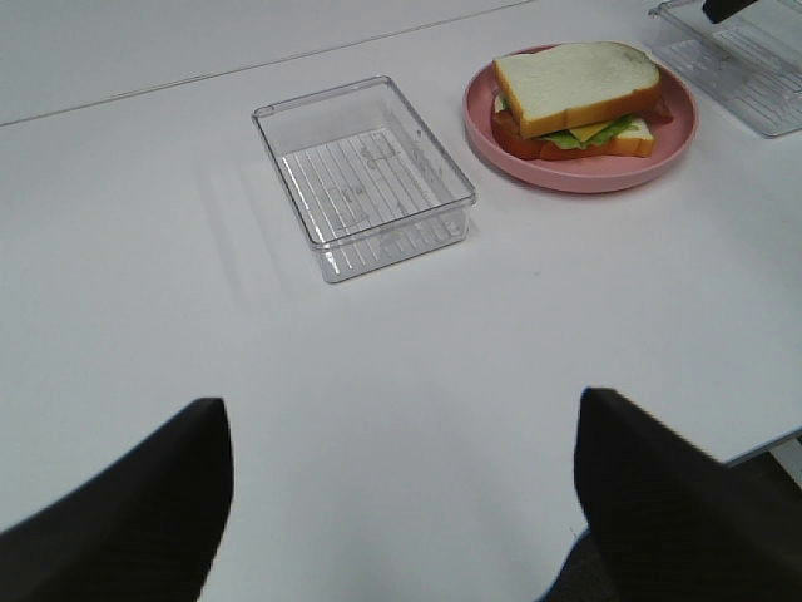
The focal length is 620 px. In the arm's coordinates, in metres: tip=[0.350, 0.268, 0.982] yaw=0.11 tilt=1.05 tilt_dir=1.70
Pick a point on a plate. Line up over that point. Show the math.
Plate: pixel (592, 174)
Spot straight below the gripper: below the picture
Error right in the picture ≈ 0.160 m
Error up in the picture ≈ 0.337 m
Picture right, in the arm's axes = (cos(yaw), sin(yaw)) = (cos(0.11), sin(0.11)) = (0.994, 0.110)
Picture up, in the arm's axes = (-sin(yaw), cos(yaw)) = (-0.110, 0.994)
Move = error right · picture right + error up · picture up = 0.160 · (0.994, 0.110) + 0.337 · (-0.110, 0.994) = (0.122, 0.353) m
New position = tip + move = (0.350, 0.268) + (0.122, 0.353) = (0.472, 0.621) m
Distance to move = √(0.122² + 0.353²) = 0.373 m
Lined up already (within 0.02 m)? 0.373 ≥ 0.02, so no
